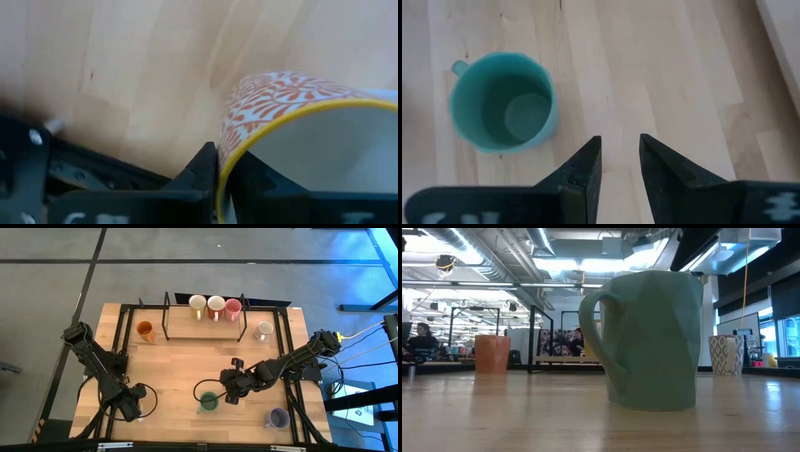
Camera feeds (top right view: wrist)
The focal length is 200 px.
> Lateral offset, tool tip to the green mug @ [502, 101]? Reply in plain English.
0.129 meters to the left to line up with the green mug @ [502, 101].
> What's the approach distance from the fingertips to the green mug @ [502, 101]? Reply in plain English.
Something like 0.136 meters.
